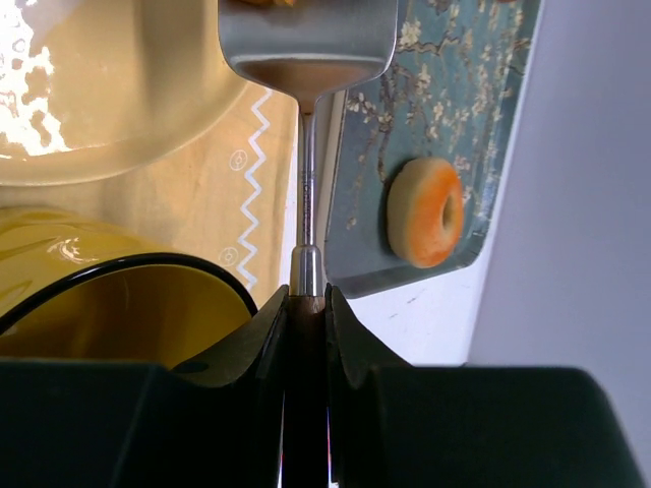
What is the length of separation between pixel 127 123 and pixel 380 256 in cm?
22.5

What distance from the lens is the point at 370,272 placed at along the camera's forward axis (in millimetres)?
329

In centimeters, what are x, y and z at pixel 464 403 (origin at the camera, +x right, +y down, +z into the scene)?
(1.1, 1.2, 3.2)

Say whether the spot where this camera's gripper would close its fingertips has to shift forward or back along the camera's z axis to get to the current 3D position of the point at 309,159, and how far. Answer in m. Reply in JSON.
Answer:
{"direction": "back", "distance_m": 0.025}

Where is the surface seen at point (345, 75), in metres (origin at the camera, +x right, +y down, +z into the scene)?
(0.006, -0.057, 0.130)

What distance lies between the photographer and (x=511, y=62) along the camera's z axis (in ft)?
1.445

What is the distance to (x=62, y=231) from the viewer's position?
11.3 cm

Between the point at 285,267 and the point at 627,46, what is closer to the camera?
the point at 285,267

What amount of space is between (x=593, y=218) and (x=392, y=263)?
32.0 centimetres

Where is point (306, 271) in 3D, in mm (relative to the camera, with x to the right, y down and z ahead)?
(-6, 6, 116)

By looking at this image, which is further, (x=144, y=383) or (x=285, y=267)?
(x=285, y=267)

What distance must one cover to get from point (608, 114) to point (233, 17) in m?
0.516

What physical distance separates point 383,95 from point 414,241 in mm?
111

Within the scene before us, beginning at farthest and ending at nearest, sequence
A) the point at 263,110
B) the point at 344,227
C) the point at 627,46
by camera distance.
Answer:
the point at 627,46 → the point at 344,227 → the point at 263,110

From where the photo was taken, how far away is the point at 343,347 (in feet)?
0.289

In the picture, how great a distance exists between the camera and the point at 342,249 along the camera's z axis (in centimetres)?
29.0

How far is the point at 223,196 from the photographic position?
0.201 meters

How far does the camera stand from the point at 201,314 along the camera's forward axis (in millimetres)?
137

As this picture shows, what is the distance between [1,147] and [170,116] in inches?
2.35

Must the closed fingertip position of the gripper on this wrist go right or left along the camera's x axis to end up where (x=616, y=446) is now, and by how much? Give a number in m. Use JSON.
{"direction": "right", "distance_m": 0.029}

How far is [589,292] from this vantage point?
0.514 meters

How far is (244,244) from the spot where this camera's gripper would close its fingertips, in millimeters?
82

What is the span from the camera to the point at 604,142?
0.480m

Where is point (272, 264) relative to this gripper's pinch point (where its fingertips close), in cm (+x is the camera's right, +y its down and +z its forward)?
(-2.6, -0.8, 9.0)

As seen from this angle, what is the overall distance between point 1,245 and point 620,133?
1.917 feet

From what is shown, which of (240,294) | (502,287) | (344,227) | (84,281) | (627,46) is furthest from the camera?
(502,287)

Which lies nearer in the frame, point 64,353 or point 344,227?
point 64,353
